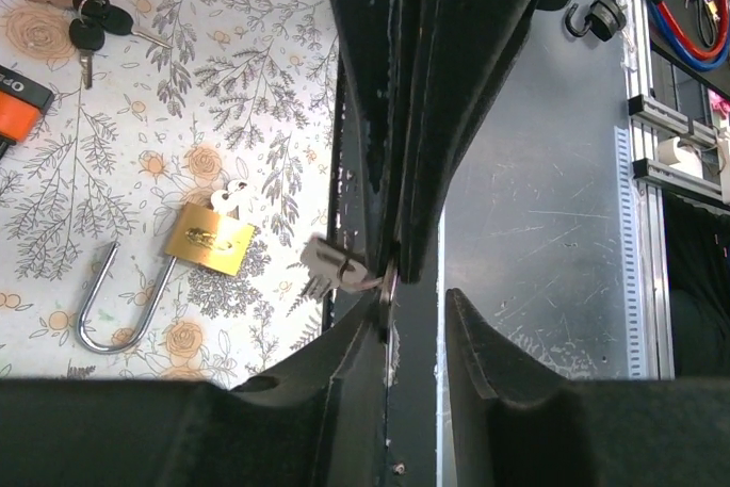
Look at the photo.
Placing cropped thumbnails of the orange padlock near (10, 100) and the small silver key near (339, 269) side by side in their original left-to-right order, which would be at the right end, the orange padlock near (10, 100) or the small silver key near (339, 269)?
The small silver key
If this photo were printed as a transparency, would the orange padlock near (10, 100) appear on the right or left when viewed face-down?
Right
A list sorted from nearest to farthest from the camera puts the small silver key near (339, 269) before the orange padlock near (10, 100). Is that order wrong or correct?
Correct
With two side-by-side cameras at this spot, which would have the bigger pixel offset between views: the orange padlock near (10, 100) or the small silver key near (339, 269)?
The small silver key
